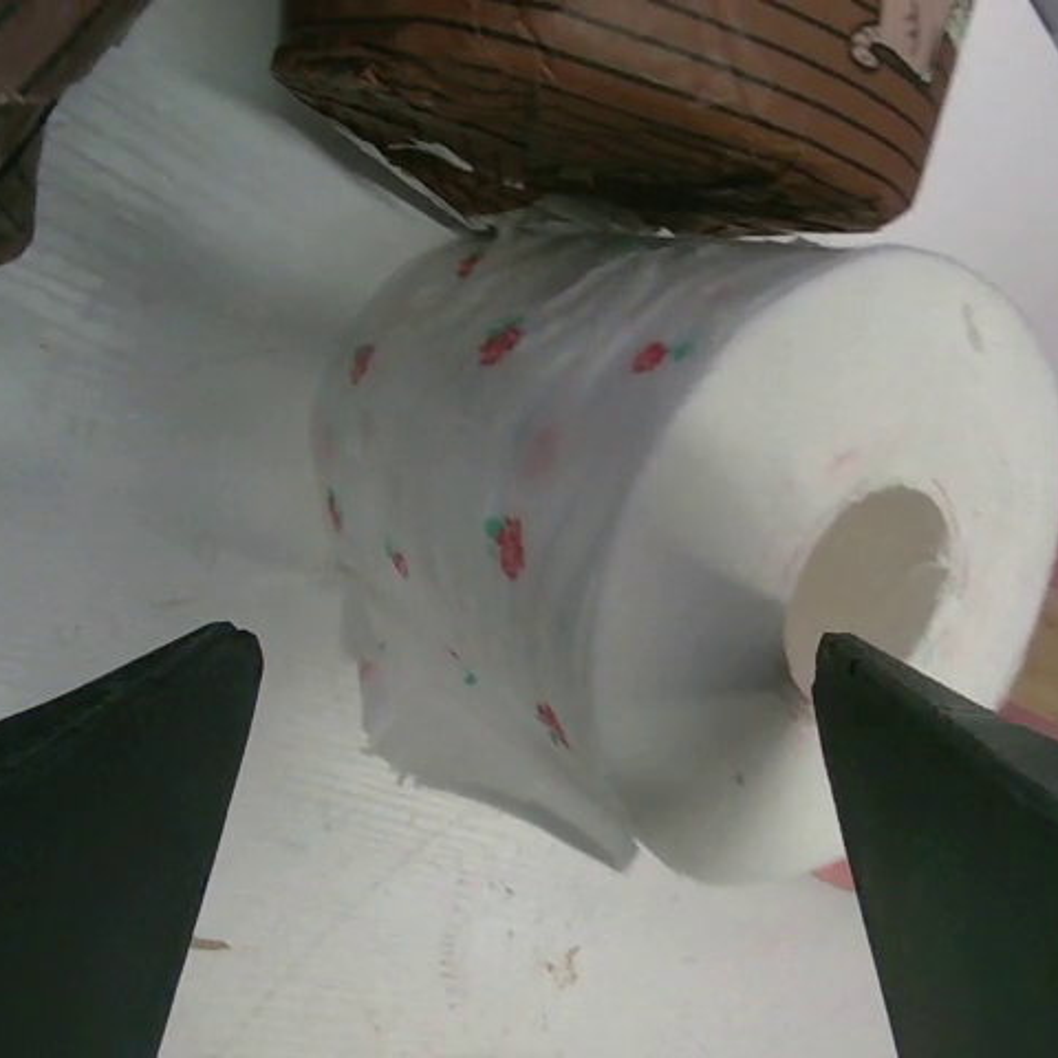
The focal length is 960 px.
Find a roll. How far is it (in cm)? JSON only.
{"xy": [688, 452], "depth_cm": 12.7}
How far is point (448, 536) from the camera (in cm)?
16.1
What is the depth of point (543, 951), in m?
0.31
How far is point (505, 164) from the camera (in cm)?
17.0
